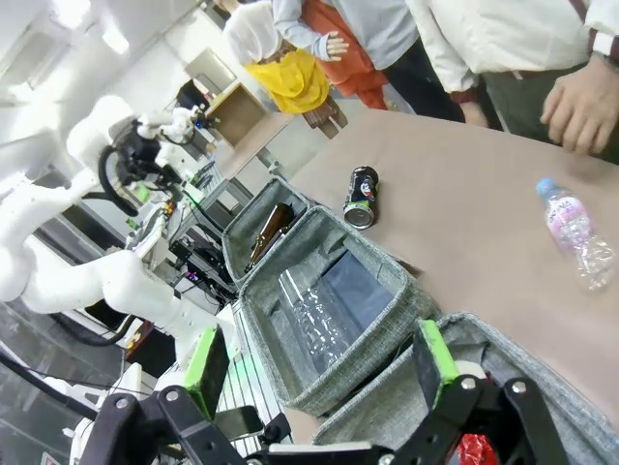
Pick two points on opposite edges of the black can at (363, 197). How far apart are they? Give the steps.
True span ≈ 5.5 cm
Opposite edges: (347, 196), (376, 198)
Span in the image = √((376 − 347)² + (198 − 196)²) = 29 px
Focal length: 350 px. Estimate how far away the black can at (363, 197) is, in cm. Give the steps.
Depth = focal length × true span / span in the image = 350 × 5.5 / 29 = 66.4 cm
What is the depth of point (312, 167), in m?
1.011
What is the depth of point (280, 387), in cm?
42.2
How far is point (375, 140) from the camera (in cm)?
85.5
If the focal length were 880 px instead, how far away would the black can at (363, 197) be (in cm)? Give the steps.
Depth = focal length × true span / span in the image = 880 × 5.5 / 29 = 166.9 cm
